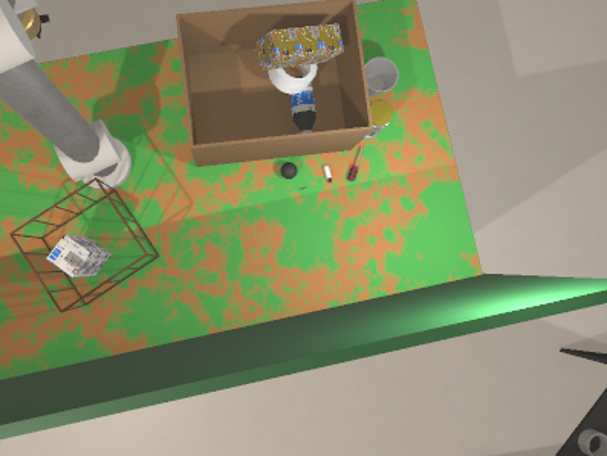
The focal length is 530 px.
Which is the far one, the cup seen at (381, 75) or the spot at (124, 387)? Answer: The cup seen at (381, 75)
Relative to the camera, is the spot at (254, 133) nearer than the box seen at (78, 256)? Yes or no? Answer: No
If you stretched a string from the spot at (575, 49) straight to the bottle seen at (303, 109), how long would it be? Answer: 4.7 feet
